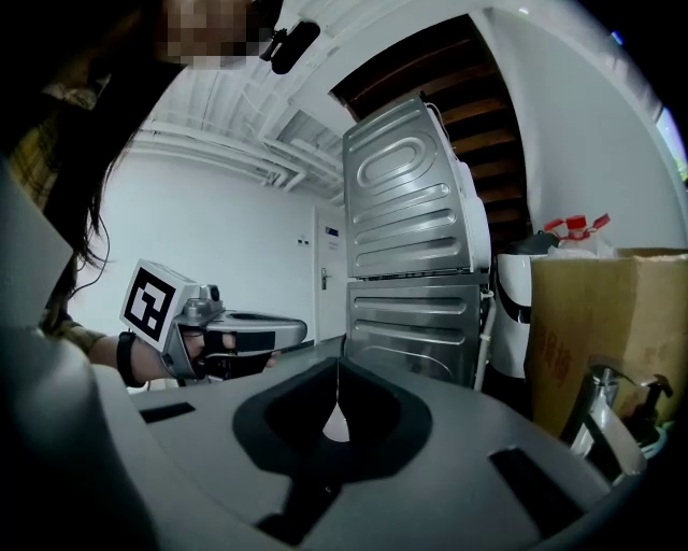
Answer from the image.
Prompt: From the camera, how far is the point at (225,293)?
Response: Close to 144 cm.

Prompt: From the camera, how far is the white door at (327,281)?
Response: Close to 240 cm.

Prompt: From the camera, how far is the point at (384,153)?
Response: Close to 56 cm.

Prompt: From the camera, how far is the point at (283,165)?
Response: Close to 154 cm.

